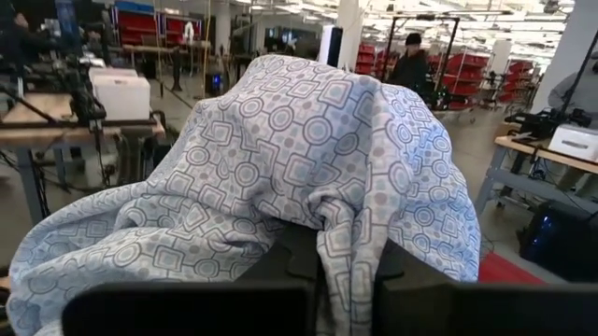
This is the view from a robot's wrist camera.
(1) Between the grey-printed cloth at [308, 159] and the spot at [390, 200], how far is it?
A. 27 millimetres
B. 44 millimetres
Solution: A
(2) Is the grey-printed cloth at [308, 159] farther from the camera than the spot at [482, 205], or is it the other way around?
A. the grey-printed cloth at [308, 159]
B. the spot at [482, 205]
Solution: B
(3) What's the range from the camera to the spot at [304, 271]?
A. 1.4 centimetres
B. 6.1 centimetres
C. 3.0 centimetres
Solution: B
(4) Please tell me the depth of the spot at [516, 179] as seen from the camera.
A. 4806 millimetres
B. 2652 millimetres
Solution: B
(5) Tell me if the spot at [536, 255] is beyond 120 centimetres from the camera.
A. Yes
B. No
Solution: A
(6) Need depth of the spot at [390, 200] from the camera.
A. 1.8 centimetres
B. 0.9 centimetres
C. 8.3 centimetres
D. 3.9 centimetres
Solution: C
